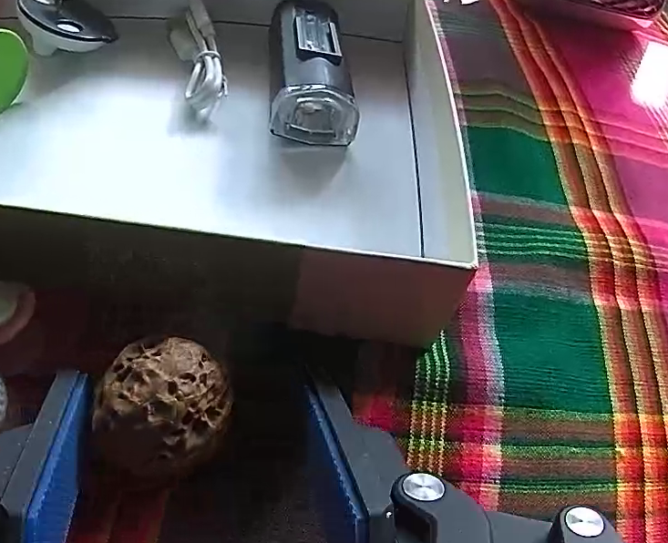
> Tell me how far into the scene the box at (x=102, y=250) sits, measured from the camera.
4.6 inches
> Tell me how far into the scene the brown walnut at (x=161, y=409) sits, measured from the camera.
3.9 inches
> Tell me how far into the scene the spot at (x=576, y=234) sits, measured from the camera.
7.0 inches
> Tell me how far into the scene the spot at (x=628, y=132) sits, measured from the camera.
8.8 inches
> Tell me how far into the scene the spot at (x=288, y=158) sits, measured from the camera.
7.0 inches
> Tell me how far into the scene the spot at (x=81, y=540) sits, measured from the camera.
4.1 inches
